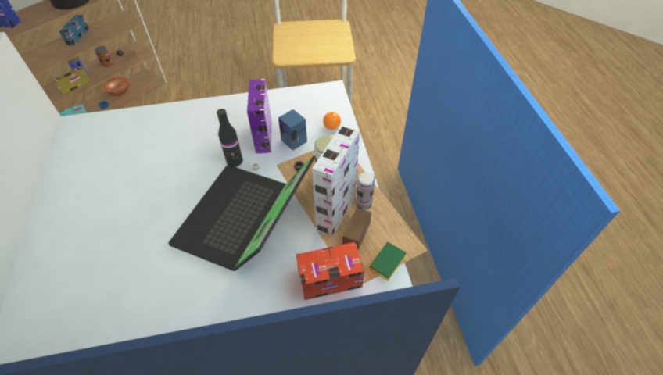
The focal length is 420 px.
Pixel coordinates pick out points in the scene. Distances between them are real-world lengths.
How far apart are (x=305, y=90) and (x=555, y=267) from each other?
1.14m

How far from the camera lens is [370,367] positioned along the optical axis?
1.23 m

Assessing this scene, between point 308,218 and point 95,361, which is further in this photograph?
point 308,218

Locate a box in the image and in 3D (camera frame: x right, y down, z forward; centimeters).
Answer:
(259, 116), at (-23.6, -23.6, 139.7)

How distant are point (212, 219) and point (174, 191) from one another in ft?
0.64

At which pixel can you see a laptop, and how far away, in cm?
[235,216], 134.8 cm

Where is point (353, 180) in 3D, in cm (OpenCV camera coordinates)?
(6.9, -2.3, 131.1)

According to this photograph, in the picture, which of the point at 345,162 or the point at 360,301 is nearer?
the point at 360,301

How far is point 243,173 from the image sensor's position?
146.3cm

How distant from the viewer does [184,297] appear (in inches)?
46.96

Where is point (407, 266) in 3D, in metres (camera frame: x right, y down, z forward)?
(0.356, 0.371, 1.977)

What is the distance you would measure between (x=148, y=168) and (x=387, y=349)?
1.01 m

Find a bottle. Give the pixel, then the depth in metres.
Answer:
(229, 140), 1.394 metres

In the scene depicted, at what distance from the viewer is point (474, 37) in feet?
4.25

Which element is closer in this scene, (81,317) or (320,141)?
(81,317)

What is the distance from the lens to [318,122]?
1.64 m

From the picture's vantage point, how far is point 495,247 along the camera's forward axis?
1.37 metres

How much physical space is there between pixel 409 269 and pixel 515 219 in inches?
32.16

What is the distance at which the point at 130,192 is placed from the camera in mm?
1428

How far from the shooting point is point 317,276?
44.13 inches
